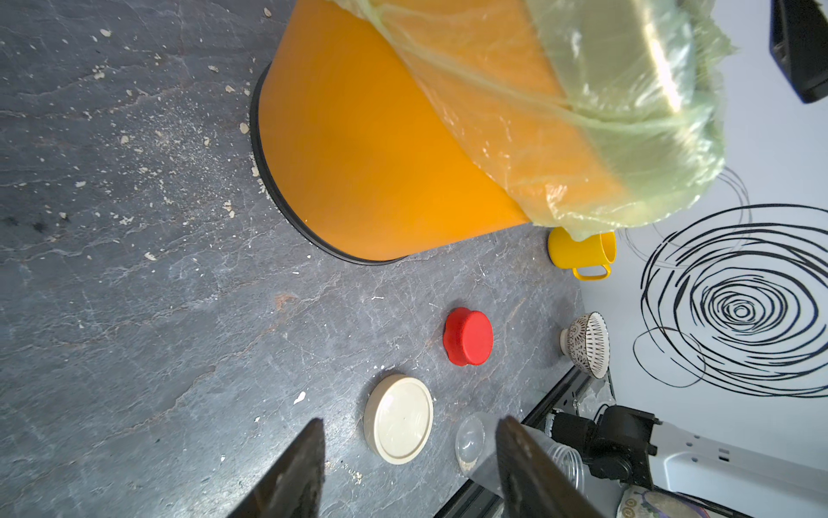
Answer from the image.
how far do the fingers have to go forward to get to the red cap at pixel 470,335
22.6 cm
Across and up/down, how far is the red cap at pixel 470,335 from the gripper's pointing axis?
7.5 cm to the right, 15.5 cm down
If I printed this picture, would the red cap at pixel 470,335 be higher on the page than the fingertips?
yes
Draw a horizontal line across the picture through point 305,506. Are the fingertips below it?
no
